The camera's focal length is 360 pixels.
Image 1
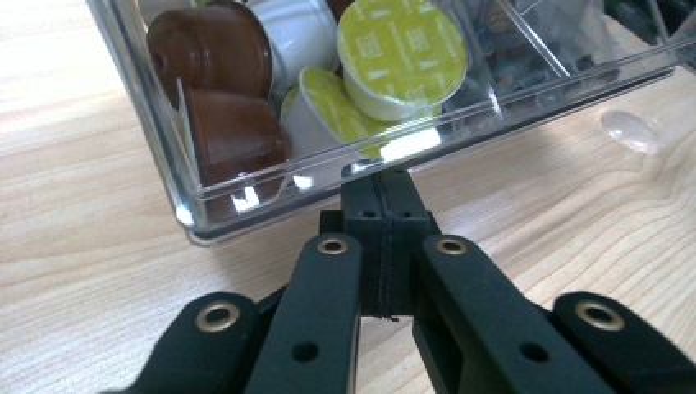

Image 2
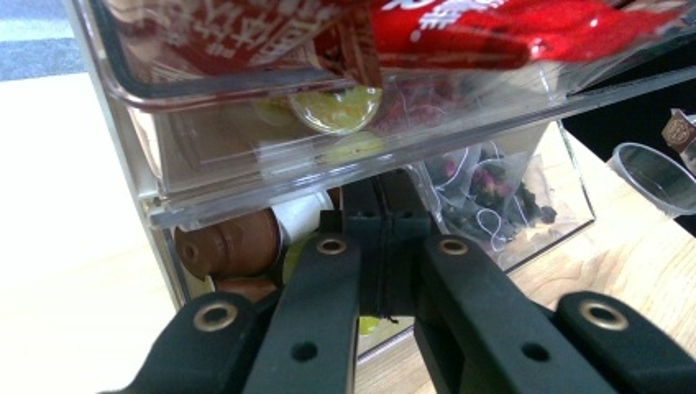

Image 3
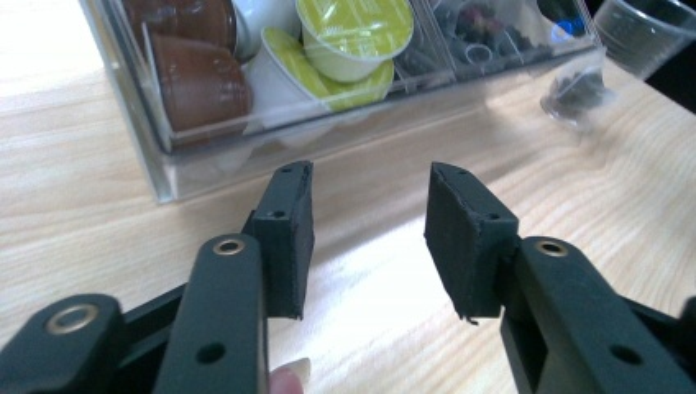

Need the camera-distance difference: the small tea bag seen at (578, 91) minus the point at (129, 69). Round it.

Approximately 18 centimeters

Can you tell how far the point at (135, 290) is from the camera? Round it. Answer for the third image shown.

Approximately 16 centimeters

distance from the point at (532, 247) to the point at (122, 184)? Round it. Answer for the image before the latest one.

Approximately 29 centimeters

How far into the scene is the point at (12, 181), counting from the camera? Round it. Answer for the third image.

Approximately 18 centimeters

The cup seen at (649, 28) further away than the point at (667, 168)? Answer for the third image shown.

No

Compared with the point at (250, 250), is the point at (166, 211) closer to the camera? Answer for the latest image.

No

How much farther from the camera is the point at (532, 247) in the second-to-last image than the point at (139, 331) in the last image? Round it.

16 centimeters

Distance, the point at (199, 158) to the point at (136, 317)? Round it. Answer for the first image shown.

Approximately 10 centimeters

